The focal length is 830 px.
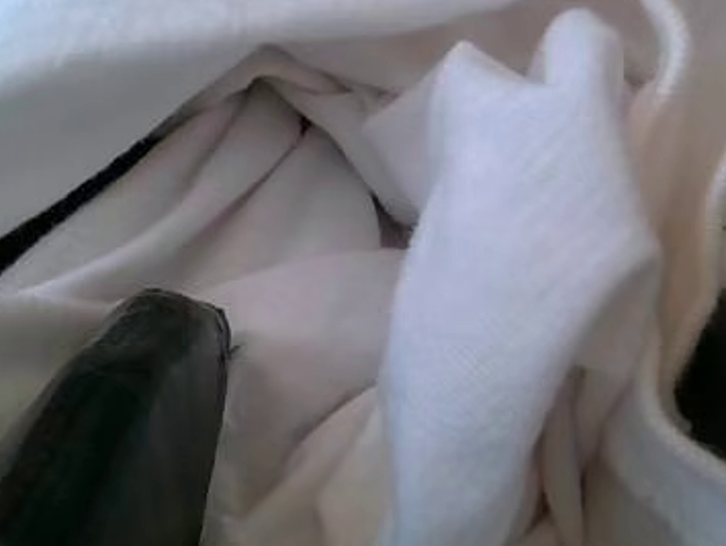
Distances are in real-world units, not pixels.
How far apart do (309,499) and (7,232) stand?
0.054 metres

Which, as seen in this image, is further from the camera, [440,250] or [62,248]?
[62,248]

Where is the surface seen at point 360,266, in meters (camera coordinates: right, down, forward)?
(0.000, -0.001, 0.111)

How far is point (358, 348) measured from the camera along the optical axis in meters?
0.105

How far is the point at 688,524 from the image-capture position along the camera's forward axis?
2.58 inches

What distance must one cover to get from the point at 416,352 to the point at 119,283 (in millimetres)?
51

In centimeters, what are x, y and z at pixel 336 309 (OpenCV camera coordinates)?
(-0.3, 0.5, 10.7)

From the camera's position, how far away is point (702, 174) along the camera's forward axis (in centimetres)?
7.9

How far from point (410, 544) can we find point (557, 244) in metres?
0.028

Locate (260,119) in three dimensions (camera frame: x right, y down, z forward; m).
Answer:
(-0.015, -0.022, 0.120)

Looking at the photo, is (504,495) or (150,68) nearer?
(504,495)

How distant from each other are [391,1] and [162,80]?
0.030 metres

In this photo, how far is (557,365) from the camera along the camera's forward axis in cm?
6.5

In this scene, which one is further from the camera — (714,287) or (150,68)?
(150,68)

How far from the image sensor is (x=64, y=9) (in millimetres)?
99

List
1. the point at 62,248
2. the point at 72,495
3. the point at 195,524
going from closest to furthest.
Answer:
the point at 72,495
the point at 195,524
the point at 62,248

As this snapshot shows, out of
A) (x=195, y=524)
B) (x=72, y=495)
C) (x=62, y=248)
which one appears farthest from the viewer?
(x=62, y=248)

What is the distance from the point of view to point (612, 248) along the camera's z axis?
6.5 cm

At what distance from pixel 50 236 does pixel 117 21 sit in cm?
2.8

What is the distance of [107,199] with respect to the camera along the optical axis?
0.110 metres

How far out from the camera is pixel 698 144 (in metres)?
0.080

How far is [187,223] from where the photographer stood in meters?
0.113
